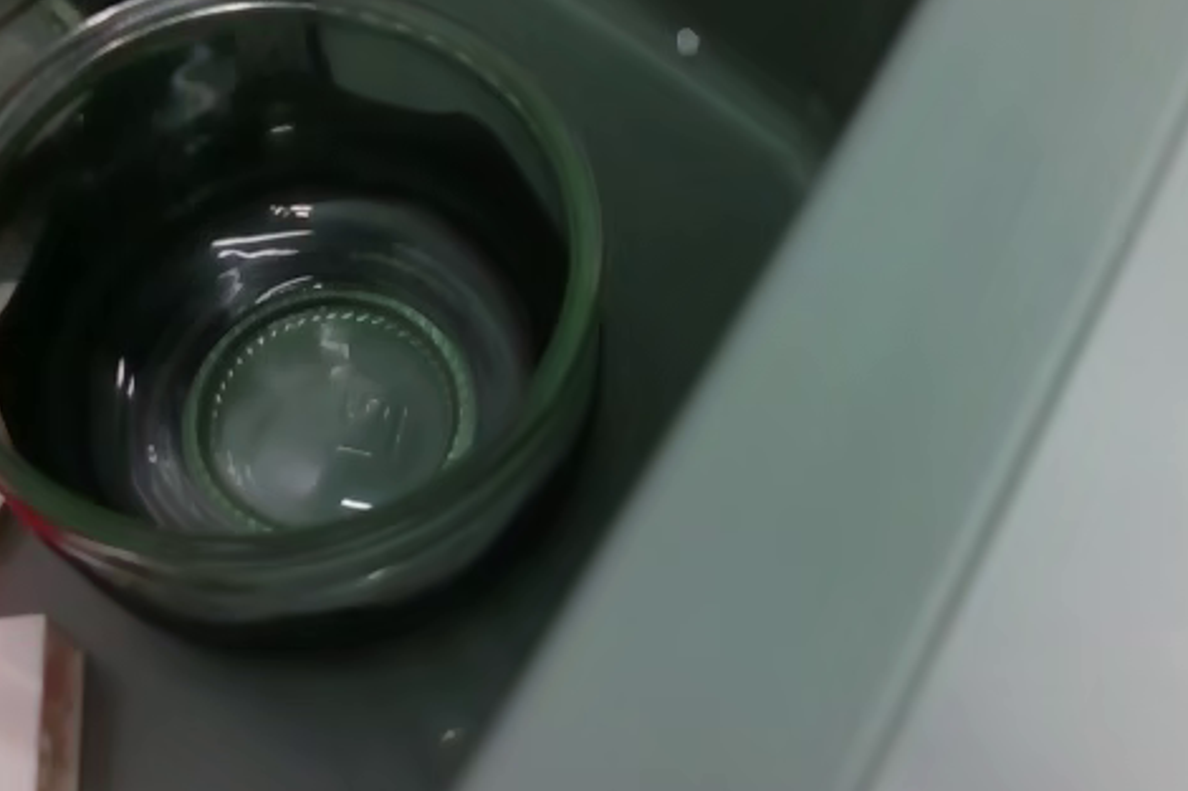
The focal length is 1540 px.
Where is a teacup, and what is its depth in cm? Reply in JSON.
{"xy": [264, 299], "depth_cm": 21.3}
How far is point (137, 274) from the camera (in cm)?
20.2
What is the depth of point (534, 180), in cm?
18.7
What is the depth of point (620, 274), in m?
0.225
